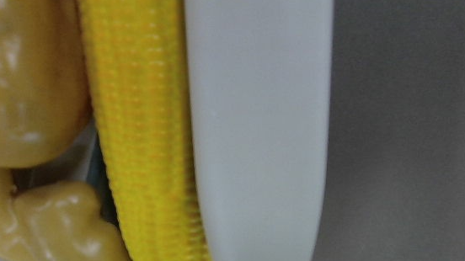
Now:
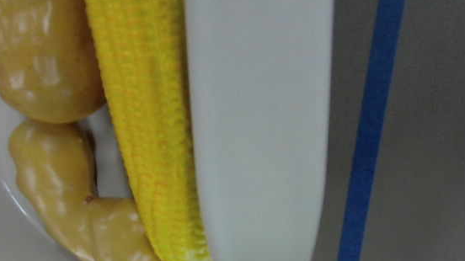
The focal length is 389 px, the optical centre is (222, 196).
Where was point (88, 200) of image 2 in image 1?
moved
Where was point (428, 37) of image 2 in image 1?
hidden
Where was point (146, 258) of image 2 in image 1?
moved
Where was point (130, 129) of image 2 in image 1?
moved
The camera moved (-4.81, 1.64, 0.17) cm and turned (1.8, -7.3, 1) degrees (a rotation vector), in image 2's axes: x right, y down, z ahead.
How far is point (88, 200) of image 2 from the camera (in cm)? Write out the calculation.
Same point in image 1: it moved, so can't triangulate
Estimated depth ≈ 18.7 cm
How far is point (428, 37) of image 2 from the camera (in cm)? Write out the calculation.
Same point in image 1: hidden, so can't triangulate
Estimated depth ≈ 15.4 cm
